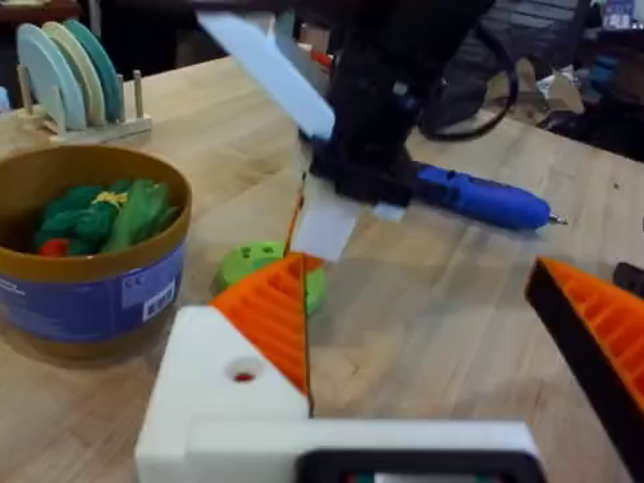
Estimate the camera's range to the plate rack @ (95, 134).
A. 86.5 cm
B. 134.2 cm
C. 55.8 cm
C
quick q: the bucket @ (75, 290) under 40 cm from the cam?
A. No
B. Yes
B
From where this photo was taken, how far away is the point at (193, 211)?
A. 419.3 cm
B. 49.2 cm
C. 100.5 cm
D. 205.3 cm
B
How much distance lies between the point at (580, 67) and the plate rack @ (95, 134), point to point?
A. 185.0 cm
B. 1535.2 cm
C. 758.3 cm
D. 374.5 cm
A
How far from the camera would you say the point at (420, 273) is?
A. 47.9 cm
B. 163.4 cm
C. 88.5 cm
A
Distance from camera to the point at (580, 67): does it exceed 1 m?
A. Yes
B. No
A
